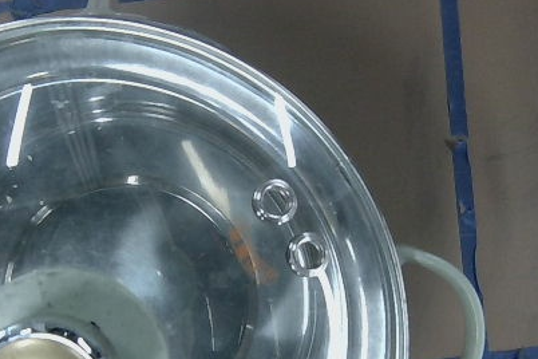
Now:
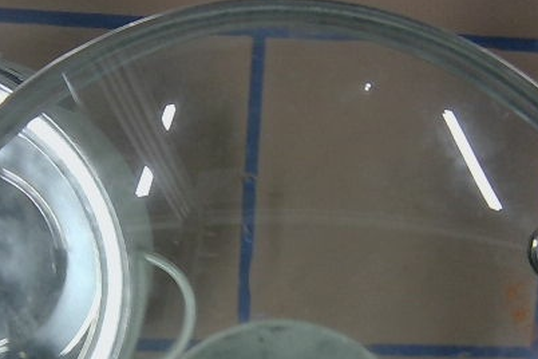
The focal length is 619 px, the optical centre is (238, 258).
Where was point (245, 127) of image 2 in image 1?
[445, 76]
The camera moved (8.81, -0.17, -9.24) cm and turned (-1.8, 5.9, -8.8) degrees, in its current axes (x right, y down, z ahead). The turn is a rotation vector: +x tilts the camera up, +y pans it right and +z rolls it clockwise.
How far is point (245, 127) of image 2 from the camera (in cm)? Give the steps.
Match in image 1: (445, 76)
Lens distortion: small
Without the rotation = (445, 76) rotated by (1.8, -5.9, 8.8) degrees = (404, 89)
Shift in x = 404 - 245 = 159 px
Pixels from centre = 404 - 238 = 166 px
Depth = (focal length · move right - pixels from centre · move ahead) / shift = (619 · 8.81 - 166 · (-9.24)) / 159 = (5453.39 - (-1533.84)) / 159 = 6987.23 / 159 = 43.9 cm
